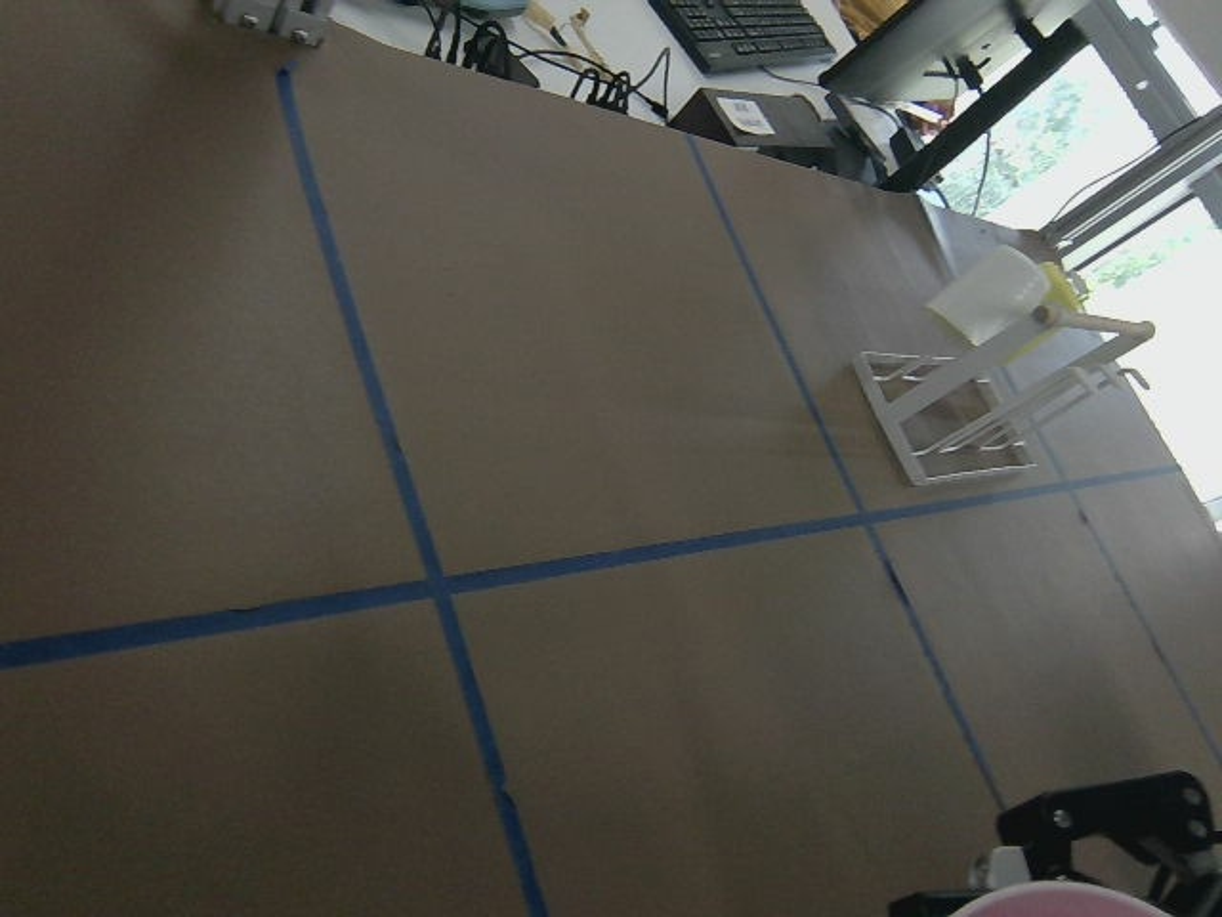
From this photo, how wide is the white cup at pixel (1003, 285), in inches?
roughly 2.2 in

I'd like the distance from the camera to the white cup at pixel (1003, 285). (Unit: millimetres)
roughly 739 mm

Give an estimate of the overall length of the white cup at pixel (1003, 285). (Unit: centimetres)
roughly 8.3 cm

